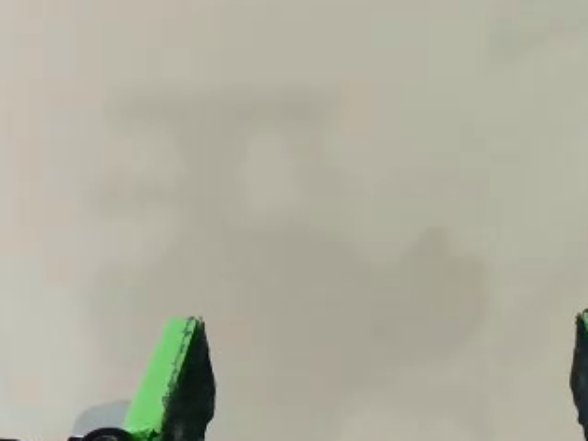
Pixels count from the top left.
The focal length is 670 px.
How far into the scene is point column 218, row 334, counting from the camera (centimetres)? 28.4
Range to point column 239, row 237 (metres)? 0.272
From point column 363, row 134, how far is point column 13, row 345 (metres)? 0.190
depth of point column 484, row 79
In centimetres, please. 24.6
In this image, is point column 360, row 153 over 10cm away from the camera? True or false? true
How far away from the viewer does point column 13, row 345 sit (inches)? 11.8
